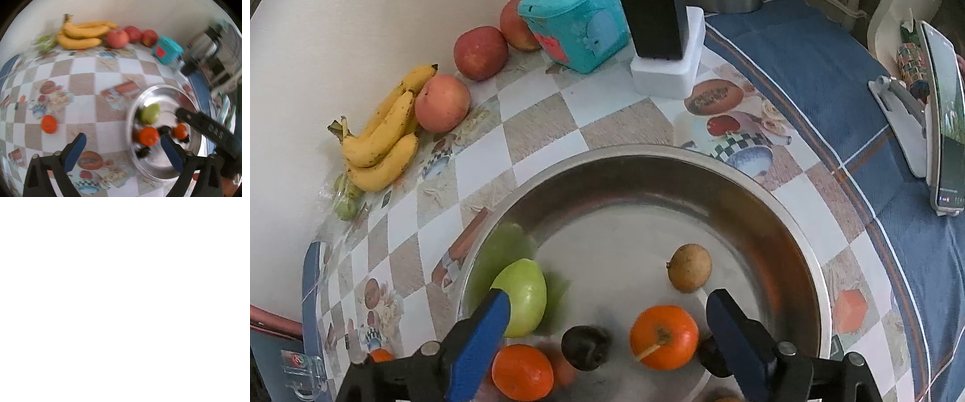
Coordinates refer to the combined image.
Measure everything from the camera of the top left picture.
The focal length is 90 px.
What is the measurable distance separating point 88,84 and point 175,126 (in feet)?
0.82

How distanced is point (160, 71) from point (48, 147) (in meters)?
0.38

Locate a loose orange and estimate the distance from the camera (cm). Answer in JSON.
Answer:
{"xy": [49, 124], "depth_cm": 13.3}

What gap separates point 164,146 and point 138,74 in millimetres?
204

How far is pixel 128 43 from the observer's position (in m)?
0.30

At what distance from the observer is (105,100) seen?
0.663ft

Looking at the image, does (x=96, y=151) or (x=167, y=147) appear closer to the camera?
(x=167, y=147)

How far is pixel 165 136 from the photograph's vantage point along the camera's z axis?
0.10 meters

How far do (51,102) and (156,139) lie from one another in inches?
9.59

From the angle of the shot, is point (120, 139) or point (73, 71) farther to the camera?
point (73, 71)

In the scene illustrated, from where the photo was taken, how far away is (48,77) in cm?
18.9

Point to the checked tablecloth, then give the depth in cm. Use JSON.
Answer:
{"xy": [84, 84], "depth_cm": 20.4}

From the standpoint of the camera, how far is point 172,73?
0.969 ft

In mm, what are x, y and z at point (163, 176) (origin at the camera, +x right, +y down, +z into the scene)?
(88, 150, 144)

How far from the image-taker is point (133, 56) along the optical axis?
275 mm

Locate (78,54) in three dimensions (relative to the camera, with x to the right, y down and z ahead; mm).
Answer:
(-136, -162, 234)

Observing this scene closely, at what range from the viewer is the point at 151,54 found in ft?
1.01

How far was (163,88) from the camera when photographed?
21.4 centimetres

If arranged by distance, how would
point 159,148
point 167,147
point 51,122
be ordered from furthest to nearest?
point 159,148 > point 51,122 > point 167,147
